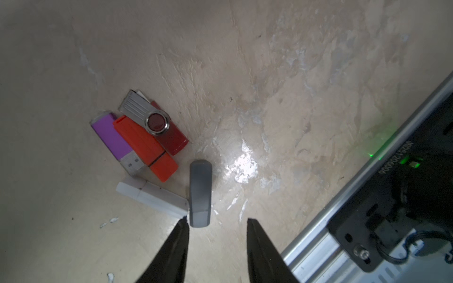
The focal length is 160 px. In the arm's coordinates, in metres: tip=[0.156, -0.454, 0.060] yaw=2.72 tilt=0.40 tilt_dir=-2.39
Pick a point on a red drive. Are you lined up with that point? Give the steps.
Red drive: pixel (144, 111)
Where the gripper would land: (213, 196)
Gap right in the picture ≈ -0.050 m
Gap up in the picture ≈ 0.066 m
Picture right, in the arm's axes = (cos(yaw), sin(yaw)) = (cos(2.72), sin(2.72)) = (-0.912, 0.409)
Picture up, in the arm's axes = (-sin(yaw), cos(yaw)) = (-0.409, -0.912)
Move = gap right × picture right + gap up × picture up = -0.050 × (-0.912, 0.409) + 0.066 × (-0.409, -0.912) = (0.019, -0.081) m
New position = tip + move = (0.156, -0.454) + (0.019, -0.081) = (0.175, -0.535) m
Distance to move = √(0.019² + (-0.081)²) = 0.083 m
Lined up (within 0.02 m)? 0.083 ≥ 0.02, so no
